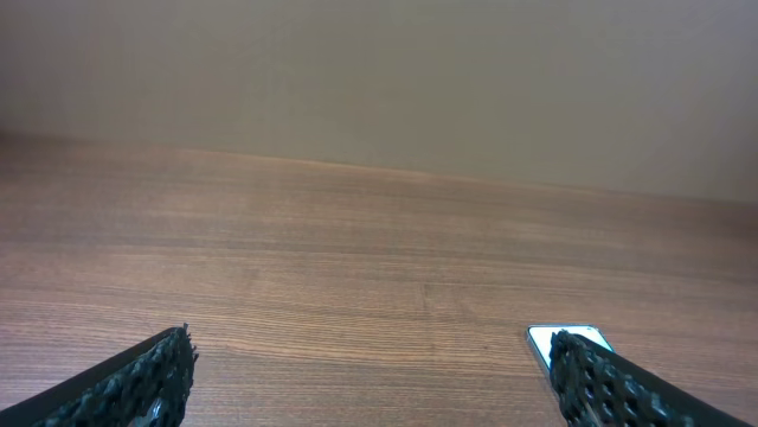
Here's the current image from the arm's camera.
Q1. Are my fingertips within 0.5m of the phone?
A) No B) Yes
A1. B

